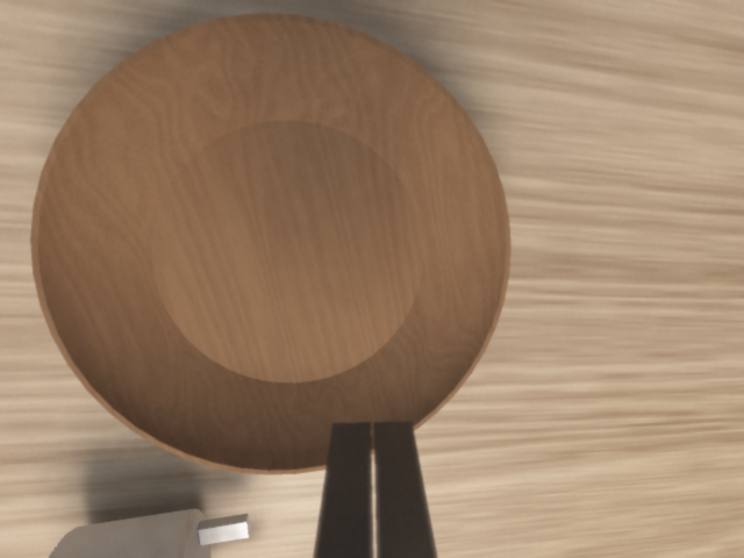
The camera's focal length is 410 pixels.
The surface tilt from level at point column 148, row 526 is 79 deg.
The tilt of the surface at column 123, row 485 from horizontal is 0 deg.
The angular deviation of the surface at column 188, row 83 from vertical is 49 deg.
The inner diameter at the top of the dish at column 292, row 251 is 12.8 cm.
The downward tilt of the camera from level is 73 deg.
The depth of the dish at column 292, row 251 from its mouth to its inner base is 1.9 cm.
